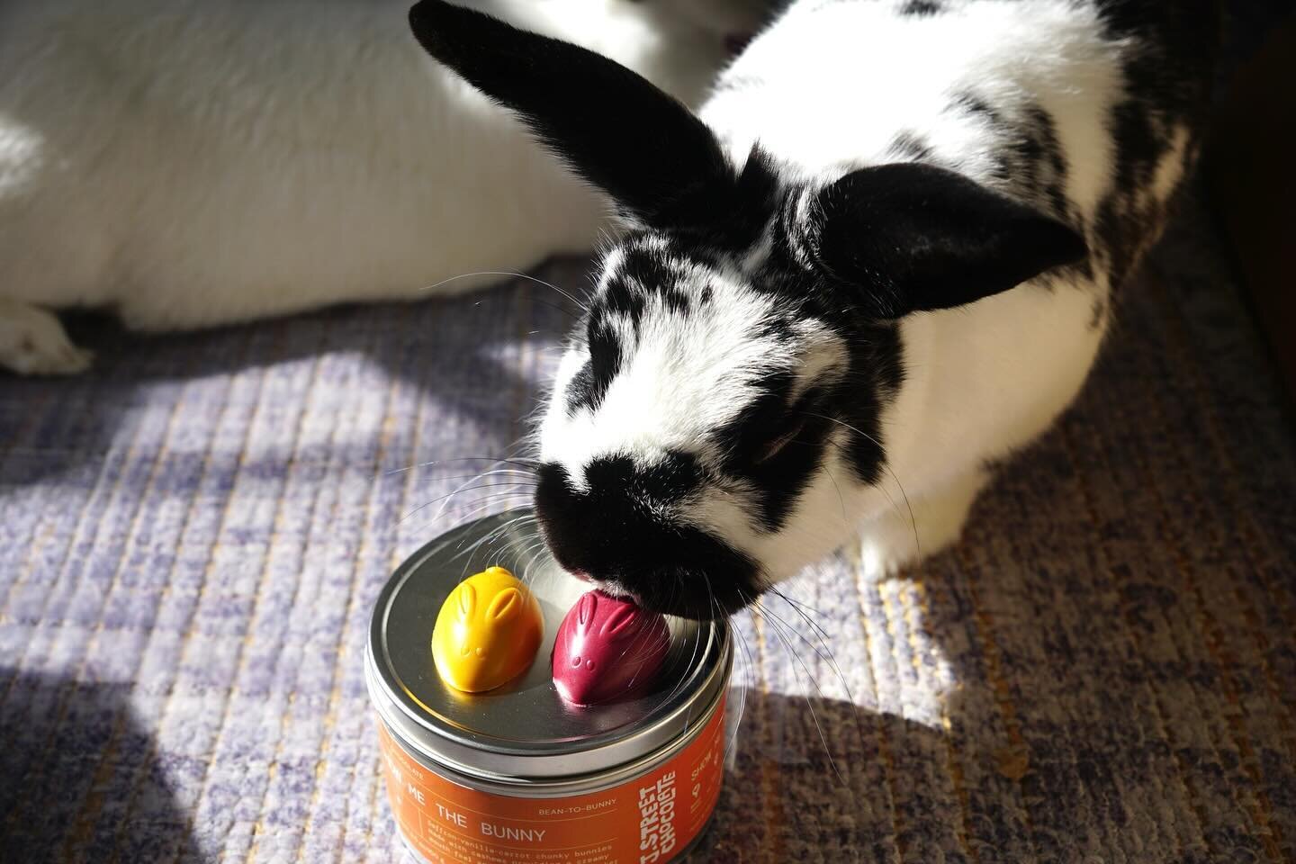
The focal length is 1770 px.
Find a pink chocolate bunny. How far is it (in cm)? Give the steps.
Pixel: (608, 649)
Opposite edges: (553, 683), (661, 616)
Apparent size = √((661 - 553)² + (683 - 616)²) = 127 px
Physical size ≈ 3.5 cm
Distance = focal length × physical size / apparent size = 1770 × 3.5 / 127 = 48.8 cm
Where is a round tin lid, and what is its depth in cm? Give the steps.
Pixel: (529, 698)
Opposite edges: (371, 625), (703, 722)
Apparent size = √((703 - 371)² + (722 - 625)²) = 346 px
Physical size ≈ 9.5 cm
Distance = focal length × physical size / apparent size = 1770 × 9.5 / 346 = 48.6 cm
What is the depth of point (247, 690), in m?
0.586
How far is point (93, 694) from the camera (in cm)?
58.0
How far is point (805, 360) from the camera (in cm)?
47.6
